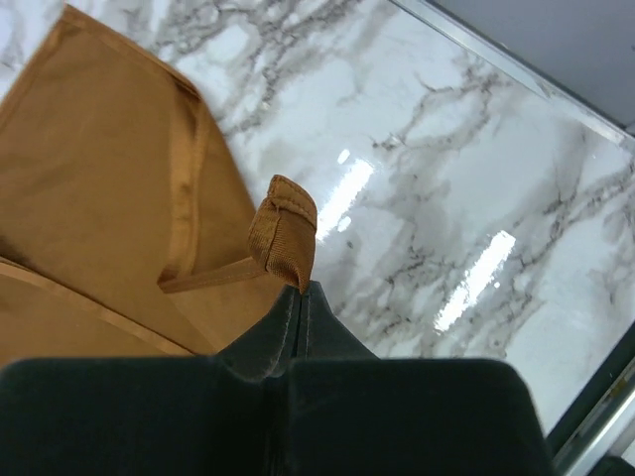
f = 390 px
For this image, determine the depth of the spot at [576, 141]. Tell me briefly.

About 25.2 centimetres.

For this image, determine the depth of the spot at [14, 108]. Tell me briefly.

About 29.6 centimetres.

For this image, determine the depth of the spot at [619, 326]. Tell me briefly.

About 24.5 centimetres.

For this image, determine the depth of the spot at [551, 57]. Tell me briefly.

About 25.6 centimetres.

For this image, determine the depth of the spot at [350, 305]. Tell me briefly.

About 26.4 centimetres.

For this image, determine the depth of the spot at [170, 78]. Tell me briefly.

About 28.4 centimetres.

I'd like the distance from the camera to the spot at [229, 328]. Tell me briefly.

Approximately 26.3 centimetres.

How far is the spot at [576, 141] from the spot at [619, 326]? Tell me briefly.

It comes to 12.2 centimetres.

